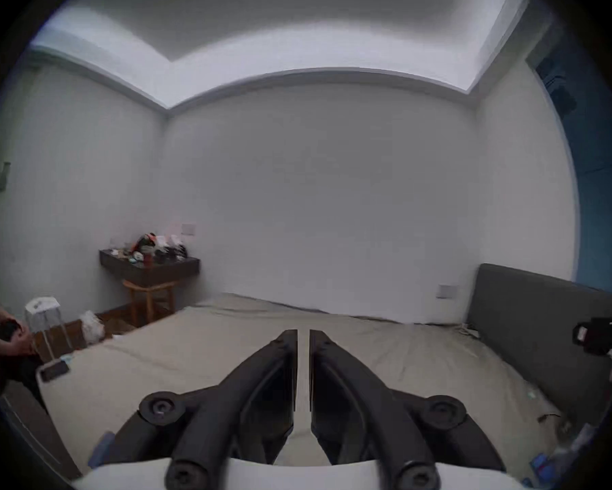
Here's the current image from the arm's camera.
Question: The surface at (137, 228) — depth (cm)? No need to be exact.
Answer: 153 cm.

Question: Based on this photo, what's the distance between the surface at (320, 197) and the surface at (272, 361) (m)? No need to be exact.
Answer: 1.30 m.

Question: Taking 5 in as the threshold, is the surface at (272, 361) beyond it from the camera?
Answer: No.

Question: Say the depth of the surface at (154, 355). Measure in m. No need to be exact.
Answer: 0.54 m.

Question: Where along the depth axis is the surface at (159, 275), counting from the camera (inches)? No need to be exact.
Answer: 43 in.

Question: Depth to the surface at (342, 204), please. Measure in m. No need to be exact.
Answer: 1.28 m.

